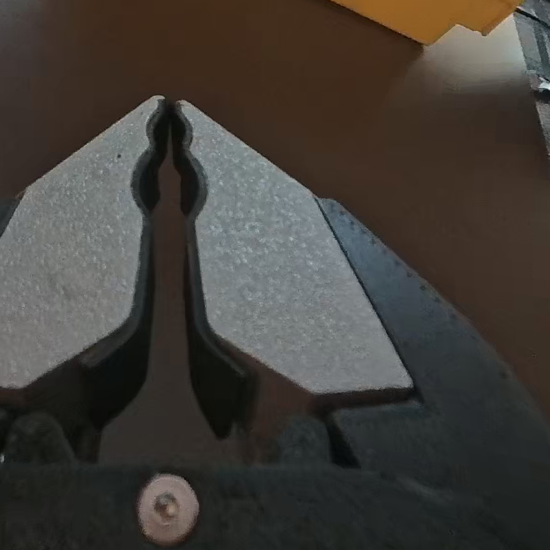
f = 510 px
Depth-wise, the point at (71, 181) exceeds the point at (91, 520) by 3.9 centimeters.
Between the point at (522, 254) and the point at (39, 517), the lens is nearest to the point at (39, 517).
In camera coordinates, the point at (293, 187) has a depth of 10.0 centimeters.
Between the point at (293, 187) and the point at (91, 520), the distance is 6.5 centimeters.
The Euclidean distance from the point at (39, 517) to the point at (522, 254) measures 28.1 centimeters.
